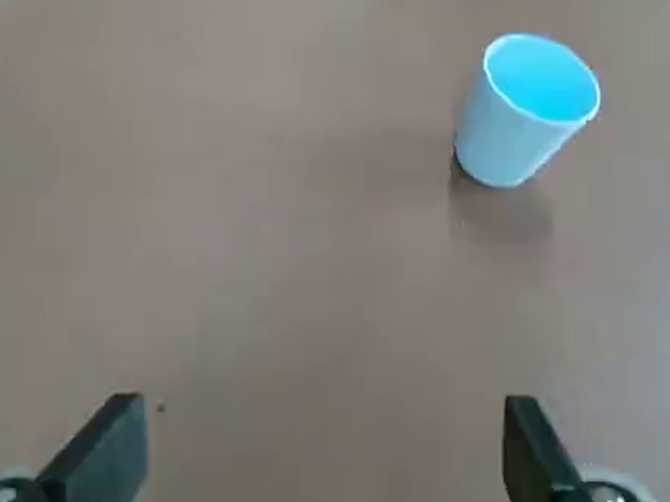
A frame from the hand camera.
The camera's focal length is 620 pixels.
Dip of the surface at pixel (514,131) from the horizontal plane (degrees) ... 84°
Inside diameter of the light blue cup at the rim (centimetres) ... 6.8 cm
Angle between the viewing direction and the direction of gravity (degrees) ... 30°
